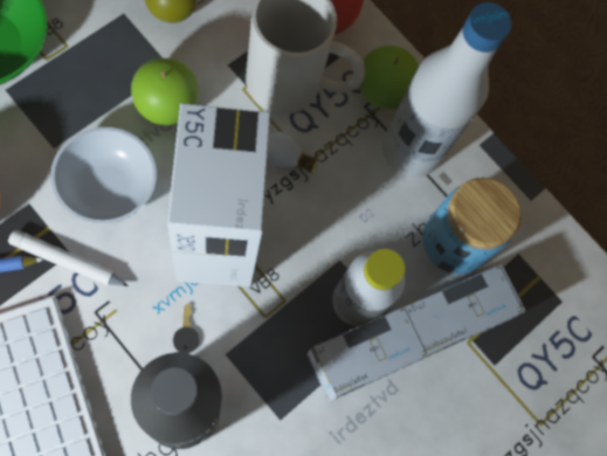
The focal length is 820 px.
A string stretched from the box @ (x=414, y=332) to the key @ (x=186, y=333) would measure 0.20 m.
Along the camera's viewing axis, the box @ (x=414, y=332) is 0.70 m out.
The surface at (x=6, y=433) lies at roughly 0.67 m from the camera.
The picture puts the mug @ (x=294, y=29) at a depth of 0.77 m.
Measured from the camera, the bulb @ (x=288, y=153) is 0.75 m away.
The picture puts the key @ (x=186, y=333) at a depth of 0.71 m.
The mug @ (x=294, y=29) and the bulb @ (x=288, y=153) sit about 0.12 m from each other.
